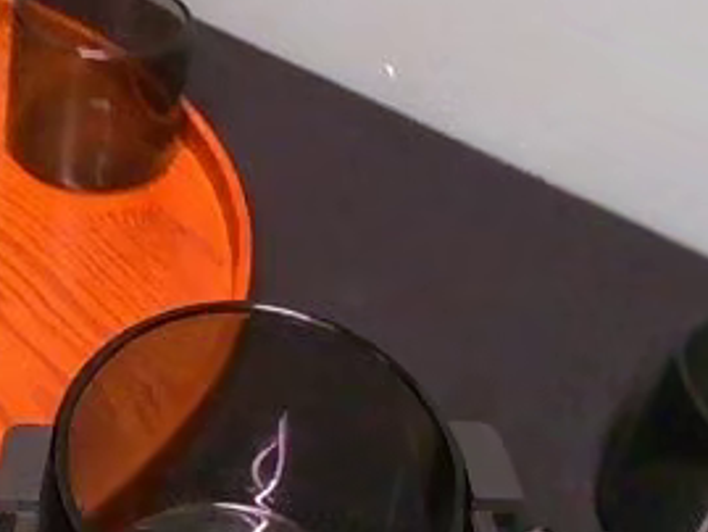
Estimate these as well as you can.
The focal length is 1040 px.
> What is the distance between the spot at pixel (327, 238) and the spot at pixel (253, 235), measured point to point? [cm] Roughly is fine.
3
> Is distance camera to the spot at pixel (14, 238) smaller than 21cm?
no
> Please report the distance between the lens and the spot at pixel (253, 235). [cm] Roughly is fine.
39
